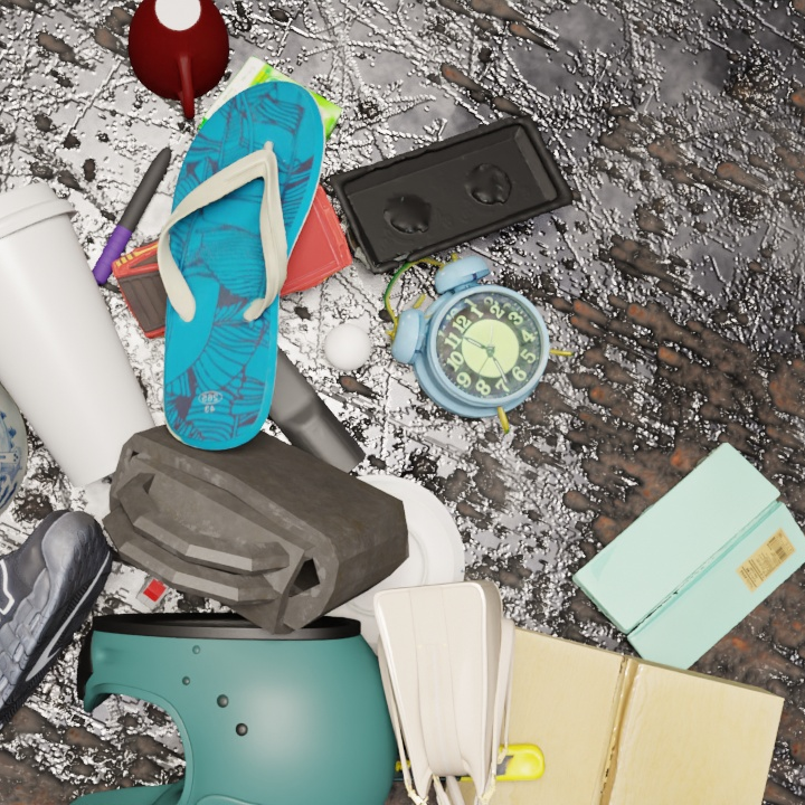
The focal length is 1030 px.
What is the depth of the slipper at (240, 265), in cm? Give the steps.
Opposite edges: (275, 80), (196, 449)
Physical size across the view ≈ 27.9 cm
Apparent size = sqrt((275 - 196)^2 + (449 - 80)^2) = 377 px
Depth = focal length * physical size / apparent size = 1030 * 27.9 / 377 = 76.2 cm
